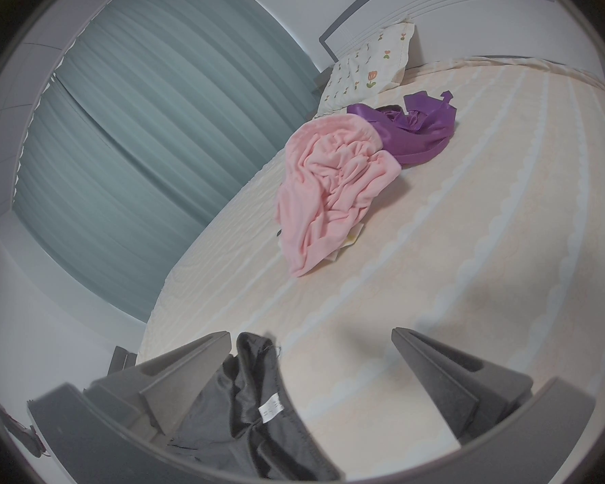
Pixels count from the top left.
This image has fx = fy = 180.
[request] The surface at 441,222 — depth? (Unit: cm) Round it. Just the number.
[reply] 15
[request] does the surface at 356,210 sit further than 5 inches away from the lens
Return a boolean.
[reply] True
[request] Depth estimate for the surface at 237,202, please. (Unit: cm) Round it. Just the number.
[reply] 91
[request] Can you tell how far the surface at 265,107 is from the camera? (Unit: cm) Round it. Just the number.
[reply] 117
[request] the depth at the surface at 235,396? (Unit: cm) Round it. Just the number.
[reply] 16
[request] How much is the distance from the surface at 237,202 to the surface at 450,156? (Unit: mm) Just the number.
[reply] 917
